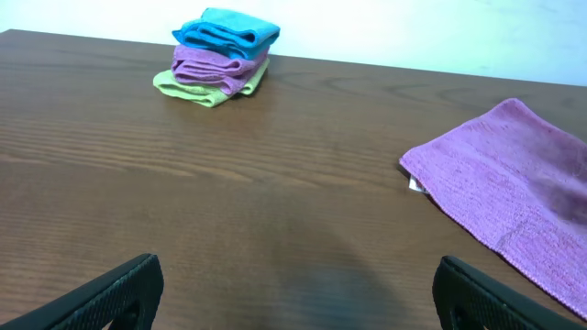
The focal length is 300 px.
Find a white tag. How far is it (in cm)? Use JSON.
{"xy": [415, 186], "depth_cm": 34.3}
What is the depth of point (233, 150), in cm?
35.8
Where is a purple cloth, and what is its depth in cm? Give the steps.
Location: (200, 67)
Edge pixels: (171, 68), (255, 72)
Size in the image = sqrt((255 - 171)**2 + (72 - 68)**2) = 84 px
Actual size ~ 11.9 cm
Distance = focal length * actual size / size in the image = 300 * 11.9 / 84 = 42.5 cm
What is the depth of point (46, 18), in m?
0.553
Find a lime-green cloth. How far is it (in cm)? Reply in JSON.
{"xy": [203, 94], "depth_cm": 42.3}
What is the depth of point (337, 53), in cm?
59.2
